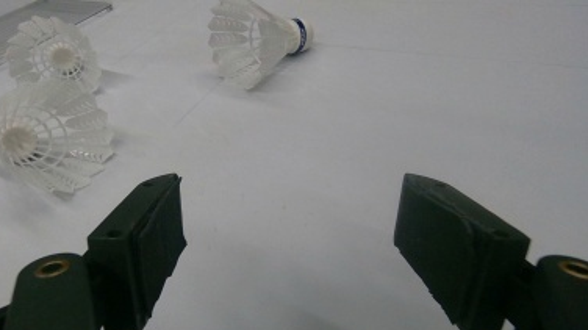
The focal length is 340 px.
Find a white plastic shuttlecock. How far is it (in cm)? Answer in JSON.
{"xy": [52, 133], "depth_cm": 20.1}
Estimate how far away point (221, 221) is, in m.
0.168
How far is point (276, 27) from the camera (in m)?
0.231
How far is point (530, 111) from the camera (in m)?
0.198
